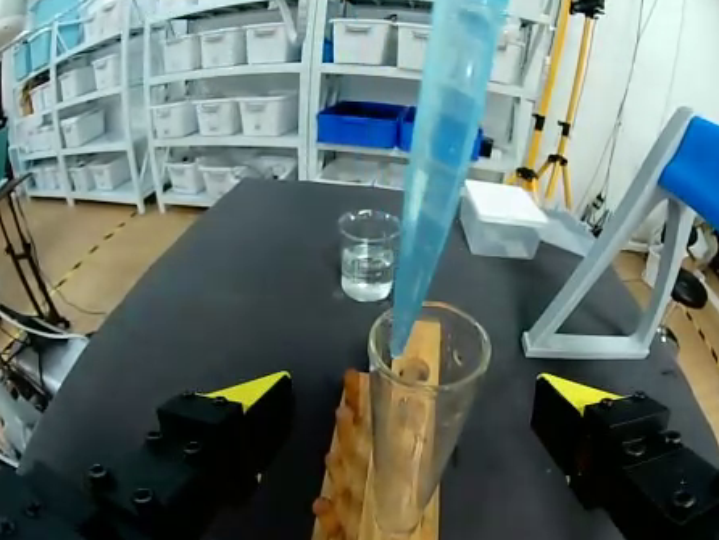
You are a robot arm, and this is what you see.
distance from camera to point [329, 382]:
11.3 in
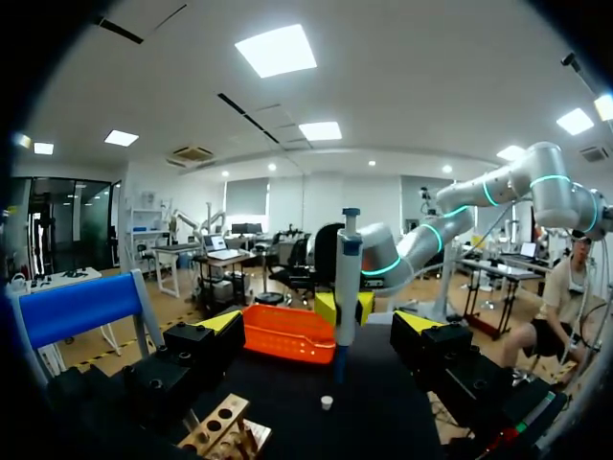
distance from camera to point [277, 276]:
94.6 in
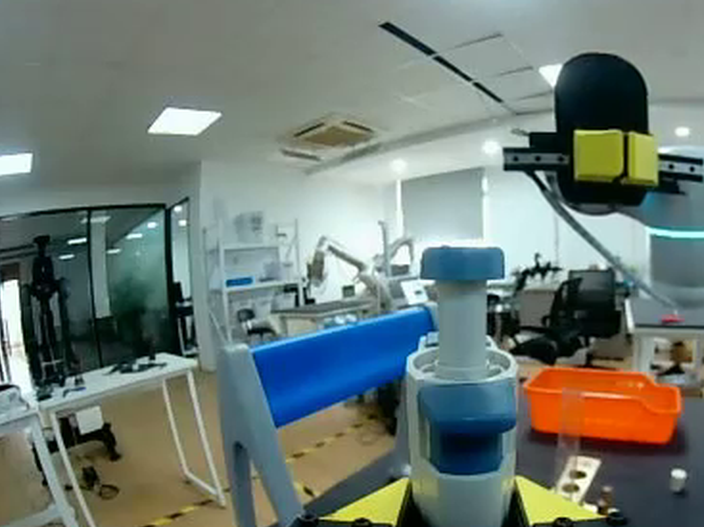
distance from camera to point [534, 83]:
120.0 in
